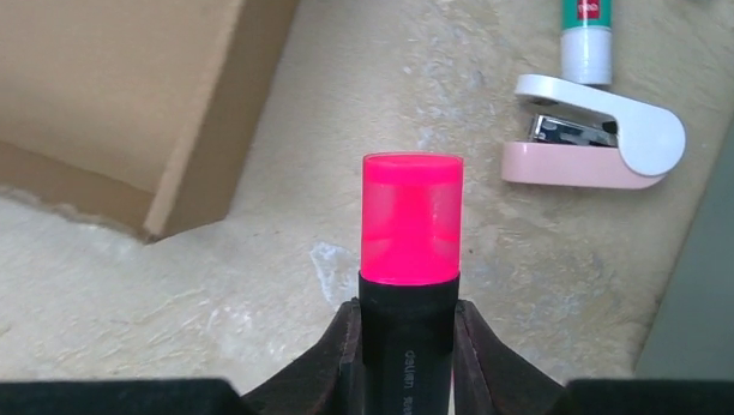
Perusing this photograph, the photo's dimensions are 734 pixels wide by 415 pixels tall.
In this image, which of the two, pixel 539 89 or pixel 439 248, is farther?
pixel 539 89

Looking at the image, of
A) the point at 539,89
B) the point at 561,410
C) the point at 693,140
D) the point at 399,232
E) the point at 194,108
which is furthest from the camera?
the point at 693,140

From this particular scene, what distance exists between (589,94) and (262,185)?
13.4 cm

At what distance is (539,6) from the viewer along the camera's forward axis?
0.209 meters

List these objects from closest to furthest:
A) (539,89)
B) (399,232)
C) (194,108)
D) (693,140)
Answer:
1. (399,232)
2. (194,108)
3. (539,89)
4. (693,140)

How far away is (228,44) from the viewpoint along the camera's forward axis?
0.509 ft

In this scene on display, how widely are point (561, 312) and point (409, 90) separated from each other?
0.379ft

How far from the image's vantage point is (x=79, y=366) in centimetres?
23.1

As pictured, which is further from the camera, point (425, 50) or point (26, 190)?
point (425, 50)

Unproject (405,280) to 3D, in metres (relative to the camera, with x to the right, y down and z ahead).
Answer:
(0.010, 0.018, 0.131)

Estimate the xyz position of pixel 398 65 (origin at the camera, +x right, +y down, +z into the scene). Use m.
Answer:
(0.014, -0.059, 0.214)

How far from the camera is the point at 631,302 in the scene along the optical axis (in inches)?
8.59

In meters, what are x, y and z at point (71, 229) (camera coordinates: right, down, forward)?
(-0.121, 0.009, 0.226)

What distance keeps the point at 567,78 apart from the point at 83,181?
0.187 metres

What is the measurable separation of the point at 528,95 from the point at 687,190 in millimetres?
87

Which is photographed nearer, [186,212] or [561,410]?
[561,410]

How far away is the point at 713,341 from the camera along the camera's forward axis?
16.6cm

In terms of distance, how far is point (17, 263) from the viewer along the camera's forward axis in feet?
0.749

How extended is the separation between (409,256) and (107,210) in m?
0.103

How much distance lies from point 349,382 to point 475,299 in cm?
14.5

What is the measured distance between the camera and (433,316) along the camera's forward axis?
0.435 ft

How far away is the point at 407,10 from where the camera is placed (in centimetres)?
21.2

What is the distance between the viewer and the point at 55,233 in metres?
0.227
